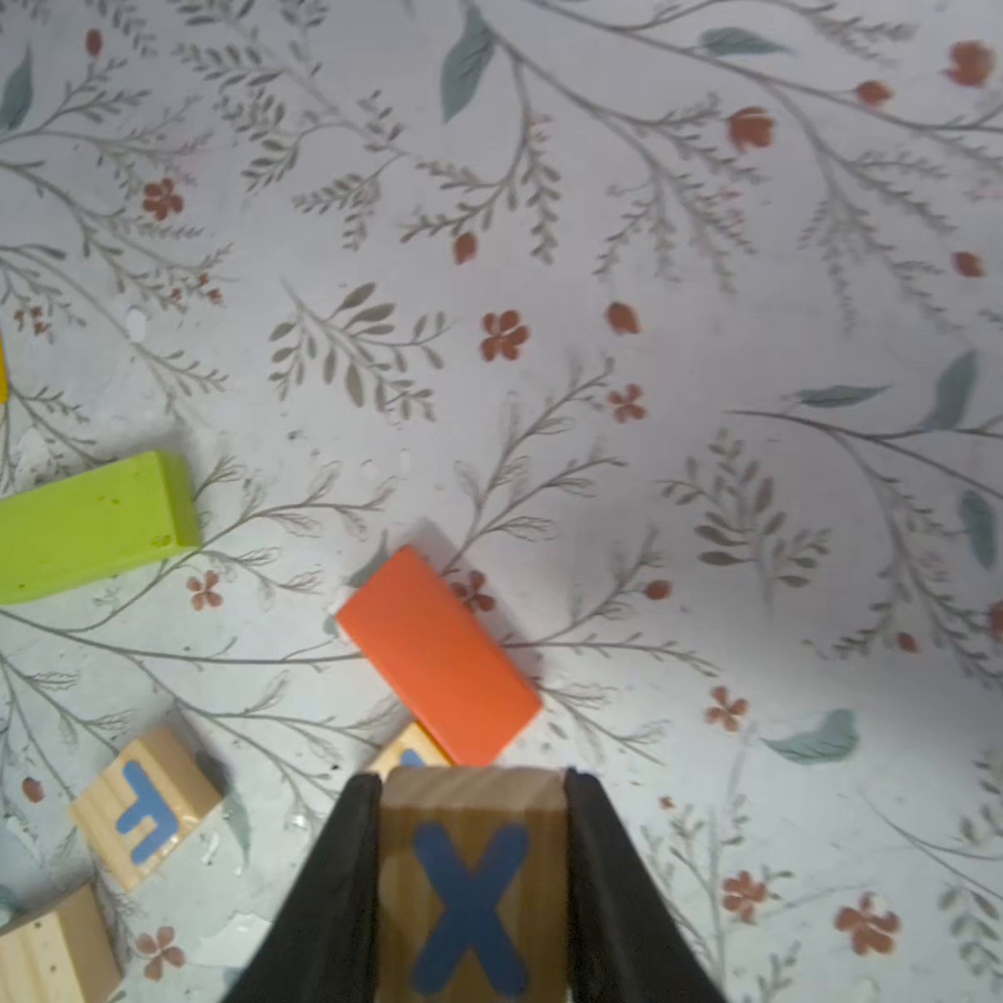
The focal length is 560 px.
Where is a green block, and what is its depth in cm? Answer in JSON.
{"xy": [109, 520], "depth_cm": 17.1}
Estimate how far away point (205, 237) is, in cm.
19.4
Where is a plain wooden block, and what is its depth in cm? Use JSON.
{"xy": [48, 959], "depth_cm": 16.1}
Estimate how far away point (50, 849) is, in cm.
17.8
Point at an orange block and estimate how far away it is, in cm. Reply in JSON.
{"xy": [449, 670], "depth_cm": 16.3}
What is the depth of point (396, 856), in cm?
8.4
